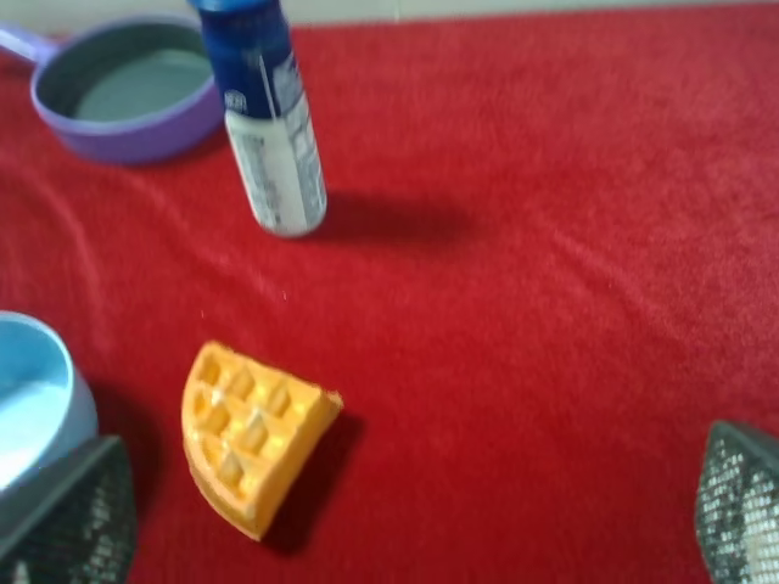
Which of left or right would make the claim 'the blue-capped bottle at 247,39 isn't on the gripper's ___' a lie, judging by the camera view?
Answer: left
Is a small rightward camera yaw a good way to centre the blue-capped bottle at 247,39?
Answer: no
